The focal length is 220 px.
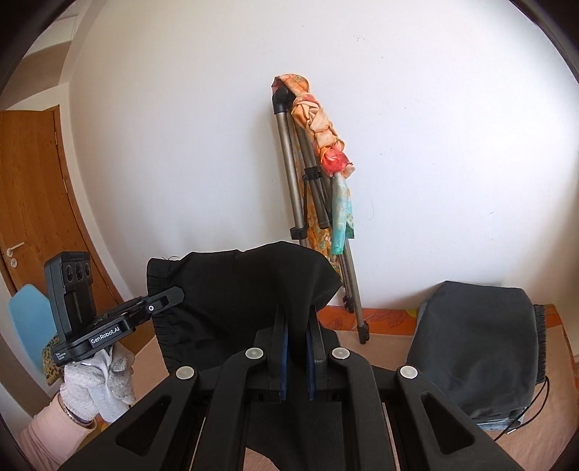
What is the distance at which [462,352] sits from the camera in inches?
9.97

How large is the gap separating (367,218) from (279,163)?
20.5 cm

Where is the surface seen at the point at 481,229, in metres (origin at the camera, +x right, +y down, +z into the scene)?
(0.354, -0.040, 0.304)

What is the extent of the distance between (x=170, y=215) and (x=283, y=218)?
0.44 metres

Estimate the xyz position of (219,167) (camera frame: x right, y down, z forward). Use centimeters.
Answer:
(-17.5, -20.1, 49.3)

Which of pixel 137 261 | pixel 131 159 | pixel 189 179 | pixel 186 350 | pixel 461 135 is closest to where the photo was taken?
pixel 186 350

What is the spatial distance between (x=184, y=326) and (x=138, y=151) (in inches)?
29.35

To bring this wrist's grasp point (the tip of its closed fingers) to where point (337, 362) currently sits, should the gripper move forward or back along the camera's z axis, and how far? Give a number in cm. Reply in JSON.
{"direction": "back", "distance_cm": 5.5}

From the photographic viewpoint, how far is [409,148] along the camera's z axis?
1.012 feet

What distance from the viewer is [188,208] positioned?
2.016ft

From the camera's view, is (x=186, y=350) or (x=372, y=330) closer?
(x=186, y=350)

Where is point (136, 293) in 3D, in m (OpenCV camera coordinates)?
(-1.195, 0.324, 1.387)

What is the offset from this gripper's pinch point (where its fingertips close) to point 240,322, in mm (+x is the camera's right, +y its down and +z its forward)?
(-45, 23, 50)

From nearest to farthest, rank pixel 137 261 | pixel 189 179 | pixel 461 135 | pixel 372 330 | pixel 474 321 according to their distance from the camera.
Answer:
pixel 461 135 < pixel 474 321 < pixel 372 330 < pixel 189 179 < pixel 137 261

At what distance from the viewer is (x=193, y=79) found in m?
0.39

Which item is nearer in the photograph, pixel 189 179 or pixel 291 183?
pixel 291 183

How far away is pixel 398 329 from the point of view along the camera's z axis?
0.42m

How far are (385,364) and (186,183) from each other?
0.66m

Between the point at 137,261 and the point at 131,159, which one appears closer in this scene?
the point at 131,159

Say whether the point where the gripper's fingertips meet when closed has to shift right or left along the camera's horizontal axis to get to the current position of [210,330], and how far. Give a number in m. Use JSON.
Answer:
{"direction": "left", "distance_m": 0.077}

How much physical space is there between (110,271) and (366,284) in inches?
72.88

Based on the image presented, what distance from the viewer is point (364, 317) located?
487 millimetres

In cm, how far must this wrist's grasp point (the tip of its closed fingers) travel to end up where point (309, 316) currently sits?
2.0

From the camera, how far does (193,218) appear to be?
62.6cm

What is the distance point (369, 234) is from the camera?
42.1 cm

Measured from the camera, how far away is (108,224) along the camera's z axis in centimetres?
107.3

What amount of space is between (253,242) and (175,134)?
1.252 feet
